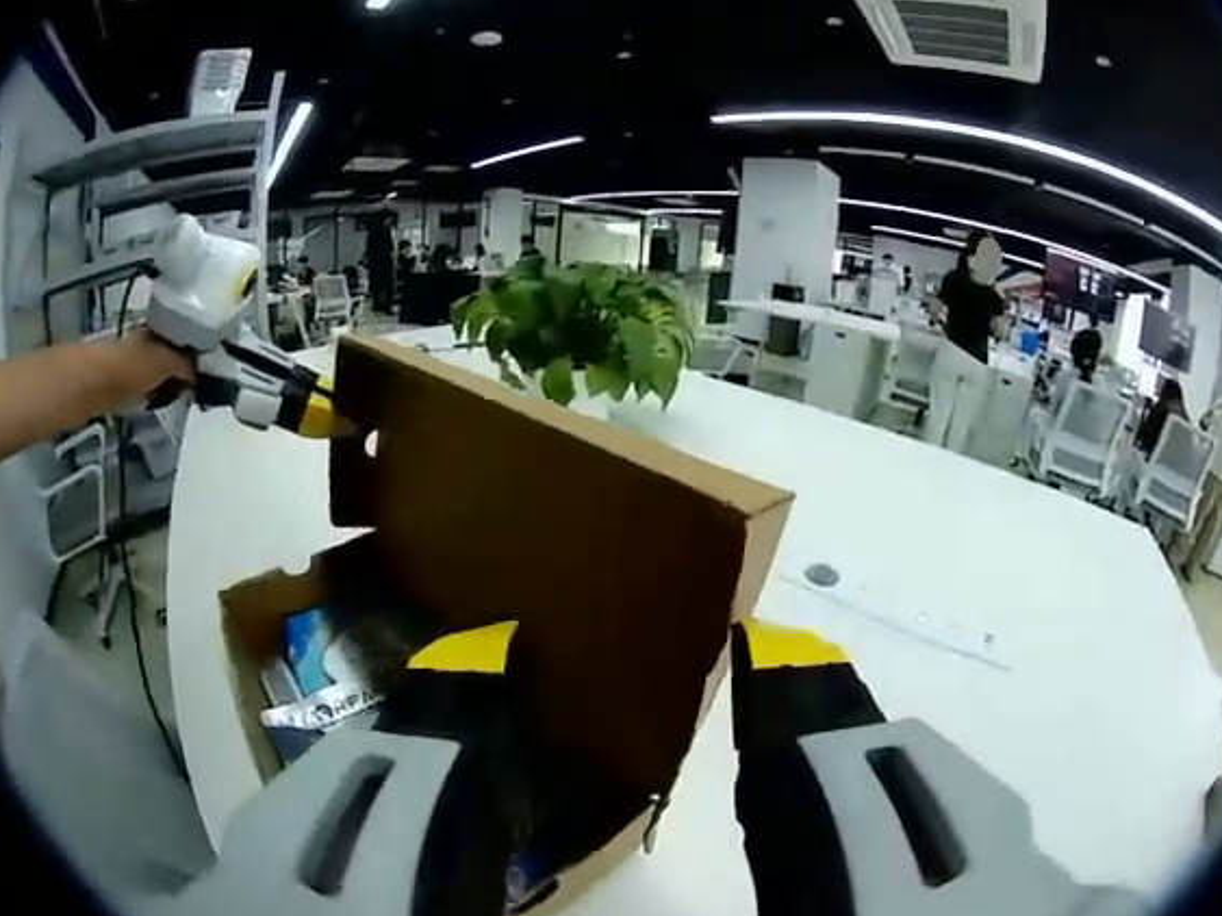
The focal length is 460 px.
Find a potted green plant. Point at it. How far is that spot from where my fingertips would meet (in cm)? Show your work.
Where the fingertips would meet: pixel (663, 613), depth ~ 12.8 cm
Potted green plant: pixel (606, 324), depth ~ 62.5 cm
Ahead = object depth - fingertip depth = 62.5 - 12.8 = 49.7 cm
Right of the fingertips ~ -3.7 cm
Down from the fingertips ~ -19.6 cm
Straight-line distance = sqrt(ahead**2 + right**2 + down**2) = sqrt(49.7**2 + (-3.7)**2 + (-19.6)**2) = 53.6 cm
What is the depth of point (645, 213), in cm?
573.4
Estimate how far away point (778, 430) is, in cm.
84.5
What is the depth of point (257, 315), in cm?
157.8
